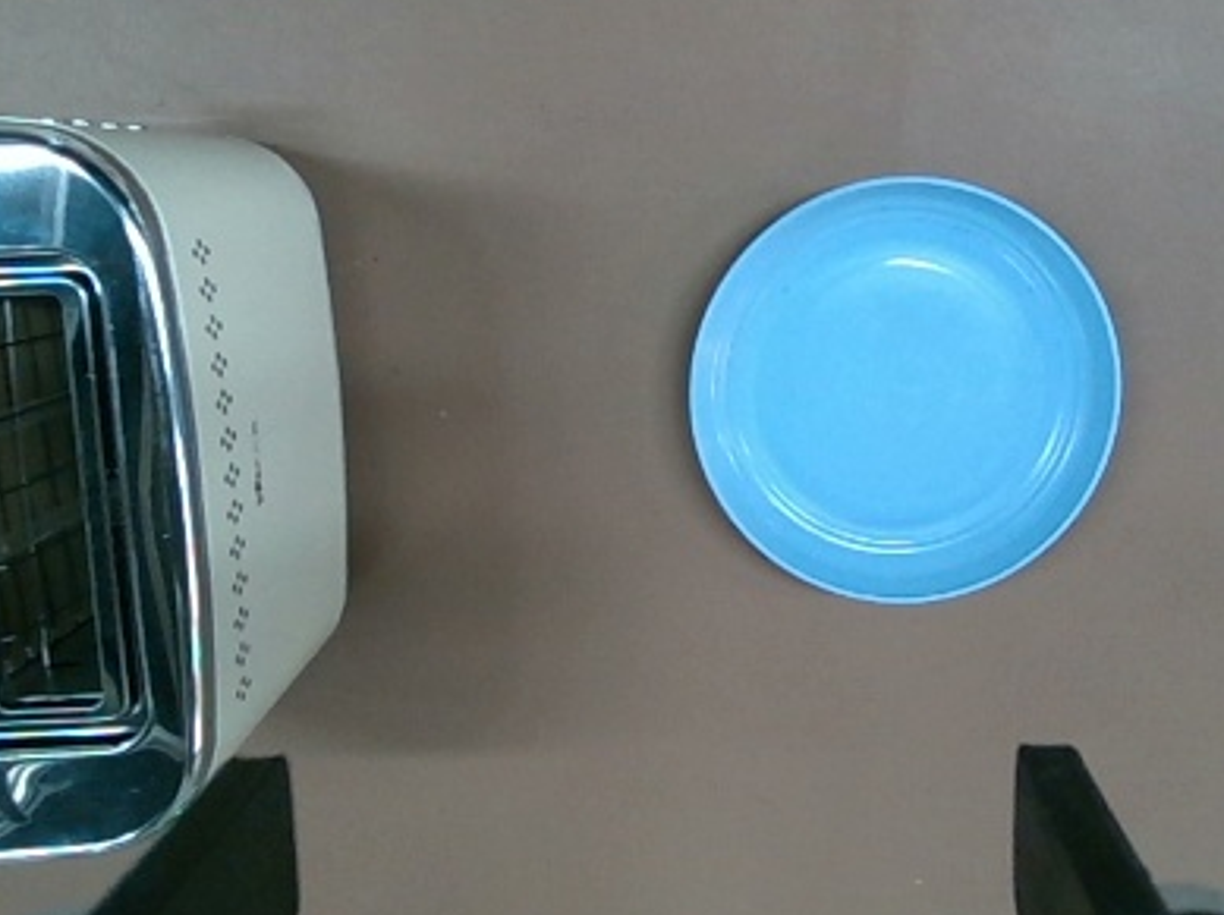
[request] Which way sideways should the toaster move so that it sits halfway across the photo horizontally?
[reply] Right.
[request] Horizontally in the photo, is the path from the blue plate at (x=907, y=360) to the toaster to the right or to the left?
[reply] Left.
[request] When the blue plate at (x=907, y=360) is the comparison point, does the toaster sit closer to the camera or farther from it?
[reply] Closer.
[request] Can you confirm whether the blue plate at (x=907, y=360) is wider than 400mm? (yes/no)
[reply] No.
